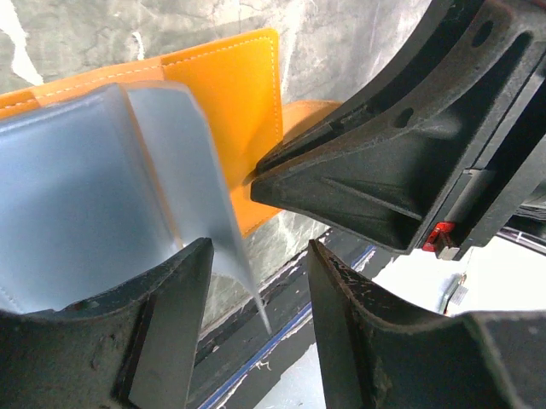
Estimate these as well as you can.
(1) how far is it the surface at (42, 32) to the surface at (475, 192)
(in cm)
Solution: 15.9 centimetres.
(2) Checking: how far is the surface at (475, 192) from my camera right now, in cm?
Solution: 12.9 centimetres.
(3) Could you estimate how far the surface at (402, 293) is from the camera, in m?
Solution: 0.474 metres.
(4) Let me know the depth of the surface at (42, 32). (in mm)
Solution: 101 millimetres.
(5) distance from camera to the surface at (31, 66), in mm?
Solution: 102 millimetres.
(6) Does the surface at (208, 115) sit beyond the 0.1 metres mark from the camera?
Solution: Yes.
